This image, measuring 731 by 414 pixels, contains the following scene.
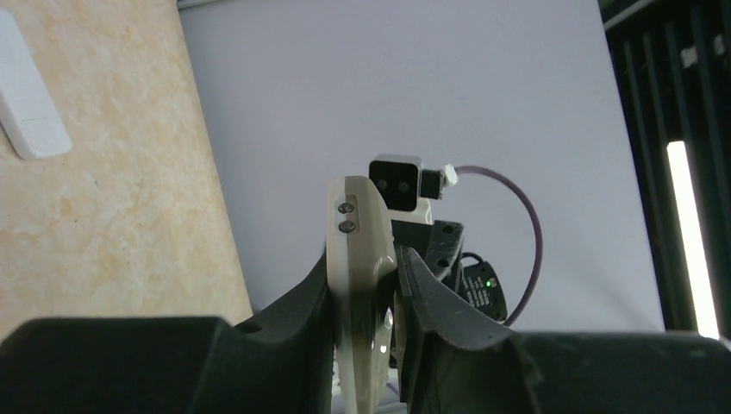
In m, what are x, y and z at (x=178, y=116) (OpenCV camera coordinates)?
(-0.351, -0.164, 0.675)

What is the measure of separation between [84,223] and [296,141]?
1.685 feet

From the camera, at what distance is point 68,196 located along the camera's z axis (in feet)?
1.249

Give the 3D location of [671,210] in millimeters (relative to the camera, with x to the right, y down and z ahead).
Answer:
(1833, 23, 2253)

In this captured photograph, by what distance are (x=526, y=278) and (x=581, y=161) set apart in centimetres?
30.5

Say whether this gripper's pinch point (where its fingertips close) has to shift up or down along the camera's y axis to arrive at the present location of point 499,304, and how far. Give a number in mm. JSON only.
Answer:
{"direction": "down", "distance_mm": 65}

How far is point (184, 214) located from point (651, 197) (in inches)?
108.95

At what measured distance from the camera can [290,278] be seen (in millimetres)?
880

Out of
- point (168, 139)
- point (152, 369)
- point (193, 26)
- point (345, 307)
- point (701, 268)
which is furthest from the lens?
point (701, 268)

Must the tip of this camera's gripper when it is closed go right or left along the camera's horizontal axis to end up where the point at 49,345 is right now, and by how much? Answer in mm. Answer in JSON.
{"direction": "left", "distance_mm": 28}

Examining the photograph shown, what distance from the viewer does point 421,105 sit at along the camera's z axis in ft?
2.826

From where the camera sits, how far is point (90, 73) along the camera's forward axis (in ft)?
1.496

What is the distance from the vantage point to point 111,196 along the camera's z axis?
44.7 cm

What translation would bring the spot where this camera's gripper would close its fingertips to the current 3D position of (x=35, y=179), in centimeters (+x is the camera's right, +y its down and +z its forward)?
(-31.6, -4.5, 19.7)

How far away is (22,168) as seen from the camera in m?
0.335

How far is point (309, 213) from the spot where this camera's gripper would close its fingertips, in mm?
735

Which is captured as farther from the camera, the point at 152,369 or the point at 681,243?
the point at 681,243

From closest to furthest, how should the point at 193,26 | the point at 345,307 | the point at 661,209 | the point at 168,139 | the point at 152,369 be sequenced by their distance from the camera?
1. the point at 152,369
2. the point at 345,307
3. the point at 168,139
4. the point at 193,26
5. the point at 661,209

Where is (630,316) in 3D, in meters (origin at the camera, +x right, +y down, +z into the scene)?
(0.633, 0.266, 0.901)

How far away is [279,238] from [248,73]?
38.5 cm

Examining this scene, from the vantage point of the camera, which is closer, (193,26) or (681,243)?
(193,26)

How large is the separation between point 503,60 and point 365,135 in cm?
36.5

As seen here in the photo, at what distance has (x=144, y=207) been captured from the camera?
50.8cm

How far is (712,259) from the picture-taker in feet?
6.681

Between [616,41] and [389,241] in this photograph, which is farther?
[616,41]

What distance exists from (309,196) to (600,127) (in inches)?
27.70

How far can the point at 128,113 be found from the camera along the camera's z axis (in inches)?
20.37
